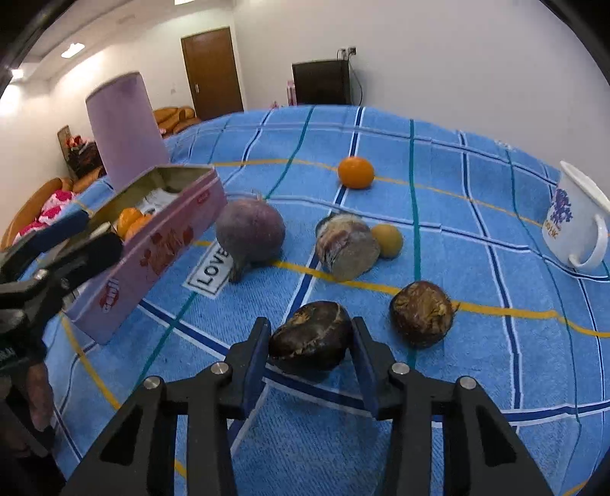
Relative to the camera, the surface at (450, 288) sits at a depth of 14.6 cm.
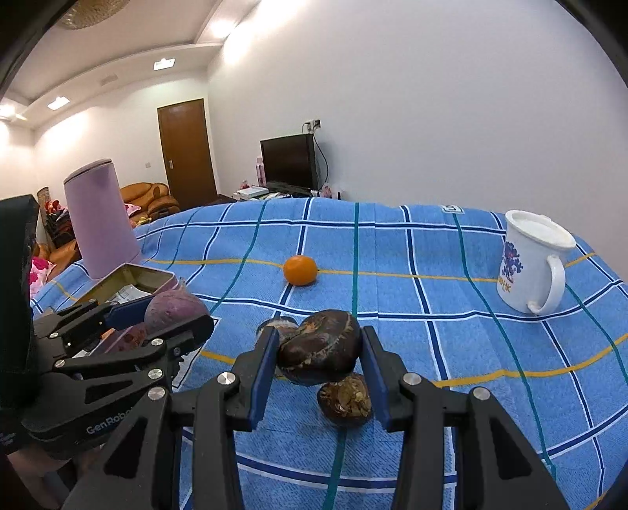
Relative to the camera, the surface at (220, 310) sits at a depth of 25.4 cm.
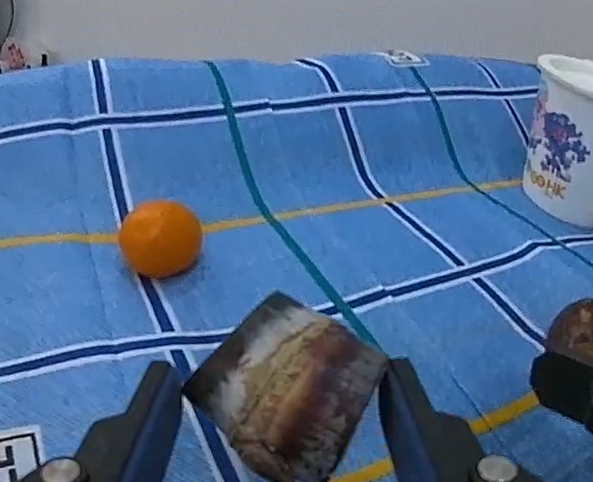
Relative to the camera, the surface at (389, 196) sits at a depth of 32.1 cm.
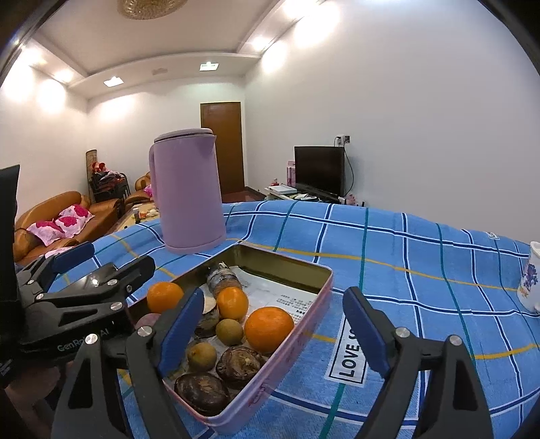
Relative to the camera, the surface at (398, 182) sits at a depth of 128.2 cm.
